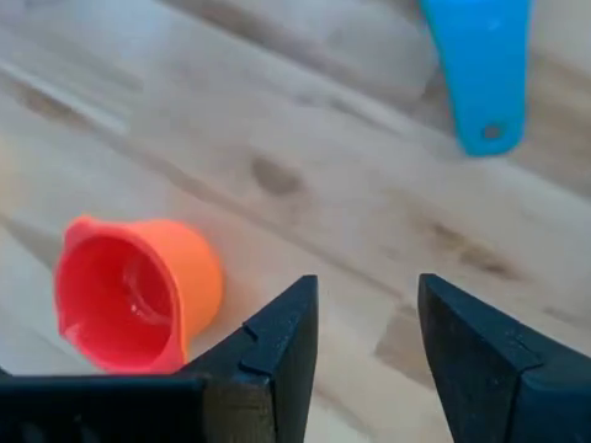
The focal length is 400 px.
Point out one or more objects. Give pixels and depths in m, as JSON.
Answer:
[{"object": "teal handle", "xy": [482, 68], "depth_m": 0.175}, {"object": "orange cup", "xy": [137, 295], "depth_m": 0.272}]

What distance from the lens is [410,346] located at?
225 mm

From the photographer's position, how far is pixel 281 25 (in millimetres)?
228

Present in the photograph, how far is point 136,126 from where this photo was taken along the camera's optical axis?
0.896ft

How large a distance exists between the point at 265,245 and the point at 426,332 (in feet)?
0.537

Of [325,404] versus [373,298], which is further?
[325,404]

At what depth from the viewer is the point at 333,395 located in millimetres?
247

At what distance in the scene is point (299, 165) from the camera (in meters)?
0.235

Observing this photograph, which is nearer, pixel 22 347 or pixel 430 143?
pixel 430 143

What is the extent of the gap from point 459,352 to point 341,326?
0.546ft

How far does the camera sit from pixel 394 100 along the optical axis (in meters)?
0.211

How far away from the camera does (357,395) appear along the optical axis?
0.241 meters

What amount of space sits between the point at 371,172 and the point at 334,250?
0.050 meters

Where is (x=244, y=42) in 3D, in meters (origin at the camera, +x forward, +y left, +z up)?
(0.238, 0.029, 0.105)

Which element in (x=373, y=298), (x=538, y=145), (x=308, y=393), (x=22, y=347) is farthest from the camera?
(x=22, y=347)

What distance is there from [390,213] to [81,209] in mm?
220

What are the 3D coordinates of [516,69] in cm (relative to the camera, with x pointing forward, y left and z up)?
(17.1, -10.0, 6.9)

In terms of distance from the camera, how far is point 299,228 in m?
0.240
